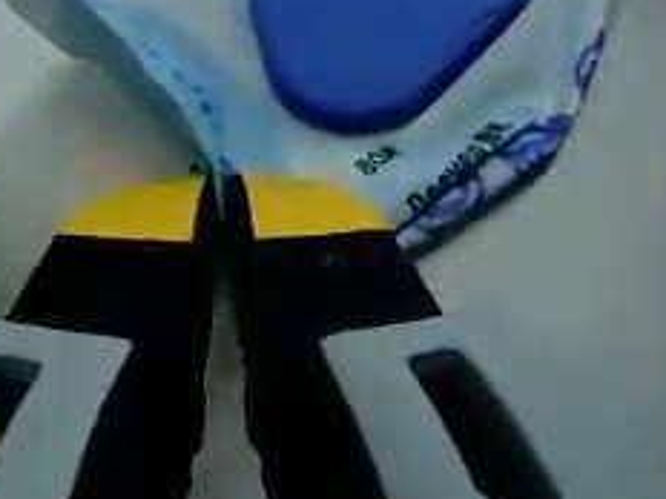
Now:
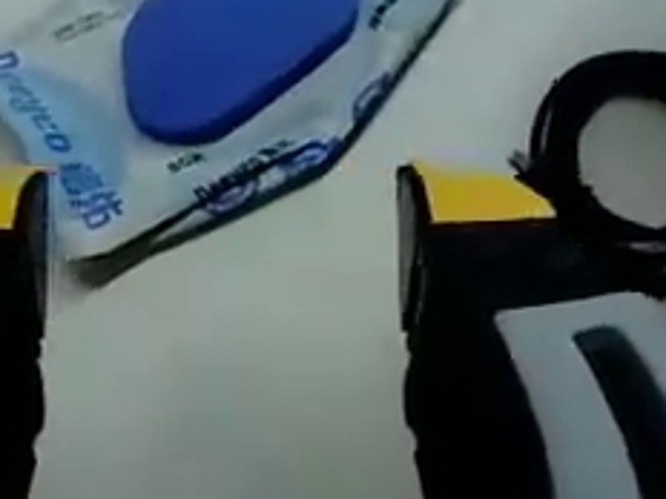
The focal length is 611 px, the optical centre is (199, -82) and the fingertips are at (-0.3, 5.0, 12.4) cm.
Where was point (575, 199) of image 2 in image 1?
out of view
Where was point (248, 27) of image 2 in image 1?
out of view
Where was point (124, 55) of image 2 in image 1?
[255, 4]
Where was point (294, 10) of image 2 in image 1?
out of view
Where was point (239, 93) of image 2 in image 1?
[433, 62]
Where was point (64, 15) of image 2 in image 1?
out of view
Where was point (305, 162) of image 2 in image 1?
[530, 150]
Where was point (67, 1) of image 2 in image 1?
out of view
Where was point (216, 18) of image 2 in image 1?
out of view
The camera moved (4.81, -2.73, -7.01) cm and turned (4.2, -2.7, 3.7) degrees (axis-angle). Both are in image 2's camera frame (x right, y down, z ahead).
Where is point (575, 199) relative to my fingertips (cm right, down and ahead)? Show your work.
Same point in image 1: out of view, so can't triangulate
Estimated depth ~ 16.2 cm
Right of the camera ~ 12.8 cm
Down from the camera ~ 9.5 cm
Offset = (right, down, depth) - fingertips = (12.8, 9.5, 16.2) - (-0.3, 5.0, 12.4) = (13.1, 4.5, 3.8) cm
Between the fingers? no
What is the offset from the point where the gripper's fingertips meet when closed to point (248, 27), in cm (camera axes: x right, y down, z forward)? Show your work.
Same point in image 1: out of view, so can't triangulate
Estimated depth ~ 25.0 cm
Right of the camera = (x - centre x) * depth / focal length = (248 - 199) * 25.0 / 611 = 2.0 cm
Down from the camera = (y - centre y) * depth / focal length = (27 - (-82)) * 25.0 / 611 = 4.5 cm
Offset = (right, down, depth) - fingertips = (2.0, 4.5, 25.0) - (-0.3, 5.0, 12.4) = (2.3, -0.5, 12.6) cm
Between the fingers? no
